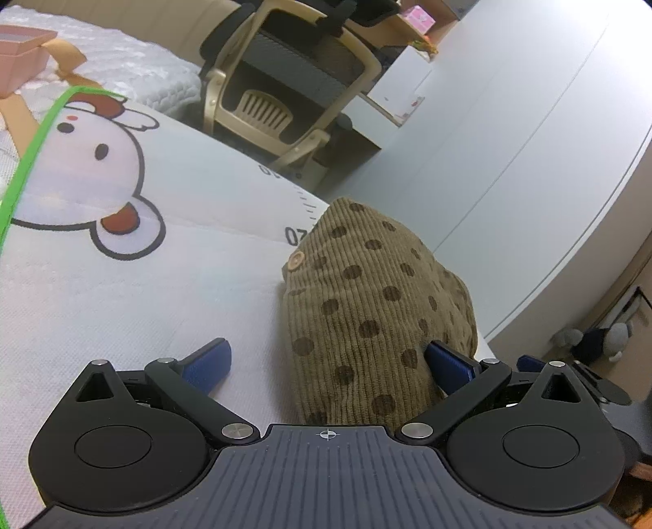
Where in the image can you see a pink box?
(20, 56)

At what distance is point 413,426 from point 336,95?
106.8 cm

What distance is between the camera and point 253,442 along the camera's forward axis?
0.058 metres

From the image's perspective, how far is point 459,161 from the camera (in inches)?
40.61

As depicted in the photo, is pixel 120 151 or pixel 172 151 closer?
pixel 120 151

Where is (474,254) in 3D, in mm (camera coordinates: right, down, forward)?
(454, -61, 871)

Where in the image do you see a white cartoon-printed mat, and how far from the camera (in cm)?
[122,293], 13.3 cm

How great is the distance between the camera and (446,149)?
43.80 inches

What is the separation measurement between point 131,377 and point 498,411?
0.355 feet

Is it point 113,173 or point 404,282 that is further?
point 113,173

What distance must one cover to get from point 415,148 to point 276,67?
73.2cm

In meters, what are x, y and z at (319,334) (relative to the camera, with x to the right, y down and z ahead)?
(-0.003, 0.025, 0.127)

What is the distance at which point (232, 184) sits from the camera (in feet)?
0.912

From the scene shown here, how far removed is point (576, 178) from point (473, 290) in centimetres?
47.0

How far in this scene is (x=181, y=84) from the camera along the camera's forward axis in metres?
0.597

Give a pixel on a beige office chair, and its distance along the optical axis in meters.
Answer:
(285, 94), 0.905 meters

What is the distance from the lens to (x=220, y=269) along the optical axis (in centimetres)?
19.6

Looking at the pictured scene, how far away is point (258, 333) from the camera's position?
0.179 meters

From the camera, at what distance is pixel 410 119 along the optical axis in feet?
4.592

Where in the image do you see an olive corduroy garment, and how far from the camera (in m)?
[366,309], 0.128 m

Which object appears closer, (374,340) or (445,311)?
(374,340)
